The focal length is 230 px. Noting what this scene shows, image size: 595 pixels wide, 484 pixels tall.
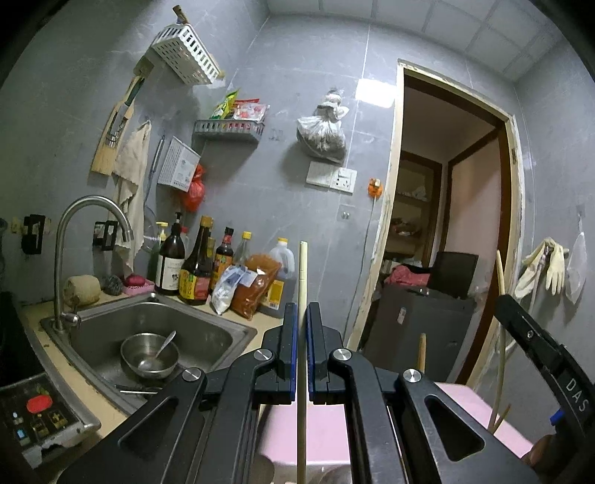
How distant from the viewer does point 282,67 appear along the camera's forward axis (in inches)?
30.80

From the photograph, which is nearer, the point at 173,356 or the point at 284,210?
the point at 173,356

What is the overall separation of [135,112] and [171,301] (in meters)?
0.559

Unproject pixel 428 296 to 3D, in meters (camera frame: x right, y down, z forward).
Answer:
(0.741, 0.254, 1.136)

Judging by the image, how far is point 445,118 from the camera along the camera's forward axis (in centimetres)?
140.7

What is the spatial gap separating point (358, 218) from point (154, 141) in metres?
0.726

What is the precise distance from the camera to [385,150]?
75.8 cm

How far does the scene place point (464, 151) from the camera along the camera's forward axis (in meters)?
1.442

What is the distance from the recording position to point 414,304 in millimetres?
1094

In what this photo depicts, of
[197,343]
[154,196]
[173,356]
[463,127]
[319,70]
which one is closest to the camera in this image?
[173,356]

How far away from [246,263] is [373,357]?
1.208 m

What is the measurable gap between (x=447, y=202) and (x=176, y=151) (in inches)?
82.21

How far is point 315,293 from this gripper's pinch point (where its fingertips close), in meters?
0.668

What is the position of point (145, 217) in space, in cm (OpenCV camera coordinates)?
(-48.5, -10.7, 60.1)

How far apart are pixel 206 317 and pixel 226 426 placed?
0.580 m

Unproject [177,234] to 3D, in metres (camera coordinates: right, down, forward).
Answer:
(-0.377, -0.053, 0.641)

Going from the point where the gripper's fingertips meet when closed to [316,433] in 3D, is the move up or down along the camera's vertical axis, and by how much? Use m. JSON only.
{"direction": "down", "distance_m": 0.220}

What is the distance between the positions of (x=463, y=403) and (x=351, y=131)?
917 mm

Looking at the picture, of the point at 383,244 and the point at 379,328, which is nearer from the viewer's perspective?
the point at 383,244

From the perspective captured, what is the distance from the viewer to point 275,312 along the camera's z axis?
69.7cm

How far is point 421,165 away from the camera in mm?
1918

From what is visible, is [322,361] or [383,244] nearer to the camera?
[322,361]

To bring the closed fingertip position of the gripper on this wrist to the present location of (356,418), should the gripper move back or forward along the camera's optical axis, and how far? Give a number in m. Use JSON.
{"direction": "back", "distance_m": 0.081}

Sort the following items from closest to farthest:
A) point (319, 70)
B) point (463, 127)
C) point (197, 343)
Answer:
point (197, 343) < point (319, 70) < point (463, 127)

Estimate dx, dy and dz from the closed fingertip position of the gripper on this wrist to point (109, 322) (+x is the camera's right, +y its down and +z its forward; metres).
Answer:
(-0.453, 0.136, 0.254)

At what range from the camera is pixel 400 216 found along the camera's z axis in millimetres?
2029

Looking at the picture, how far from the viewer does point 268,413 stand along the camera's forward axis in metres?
0.278
